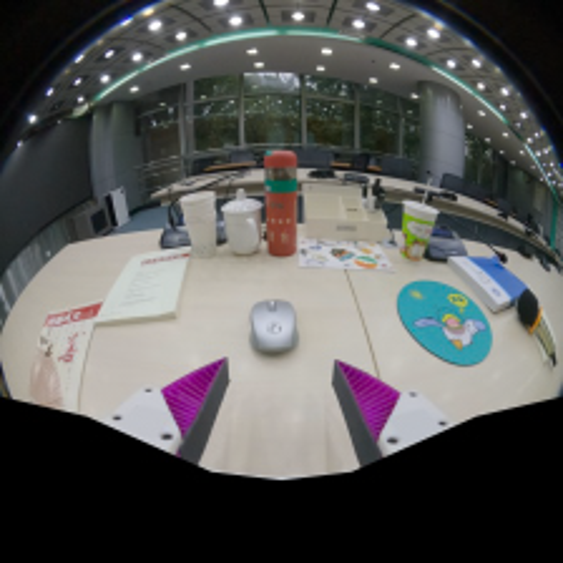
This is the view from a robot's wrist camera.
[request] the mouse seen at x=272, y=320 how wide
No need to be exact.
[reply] 5 centimetres.
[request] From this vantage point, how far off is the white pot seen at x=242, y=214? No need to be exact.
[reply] 42 centimetres.
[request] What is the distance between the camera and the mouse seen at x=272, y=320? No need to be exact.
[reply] 28 centimetres.
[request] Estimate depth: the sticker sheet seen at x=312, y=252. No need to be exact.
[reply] 50 centimetres.
